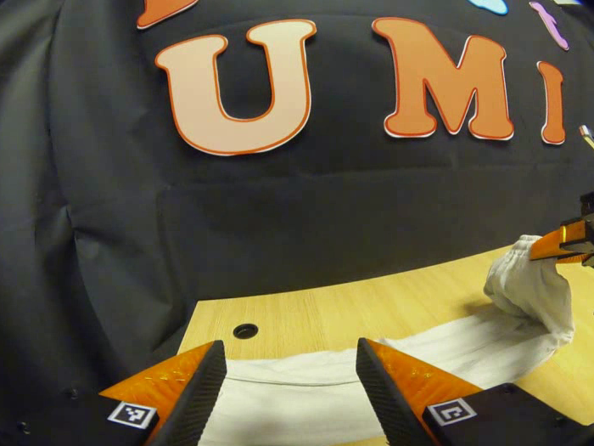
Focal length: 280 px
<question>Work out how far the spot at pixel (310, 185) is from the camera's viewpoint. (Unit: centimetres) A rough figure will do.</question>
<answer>The camera is 57 cm from the spot at pixel (310, 185).</answer>
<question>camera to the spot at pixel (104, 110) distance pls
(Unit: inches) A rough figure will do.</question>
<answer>18 in.</answer>
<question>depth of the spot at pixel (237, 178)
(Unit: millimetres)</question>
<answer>I'd estimate 560 mm.</answer>
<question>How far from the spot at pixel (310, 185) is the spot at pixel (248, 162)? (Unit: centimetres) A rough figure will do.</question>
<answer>Just about 14 cm.</answer>
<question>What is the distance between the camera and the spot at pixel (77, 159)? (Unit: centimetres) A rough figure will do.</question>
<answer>It's 45 cm away.</answer>
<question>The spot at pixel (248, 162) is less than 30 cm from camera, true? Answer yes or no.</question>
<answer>No</answer>
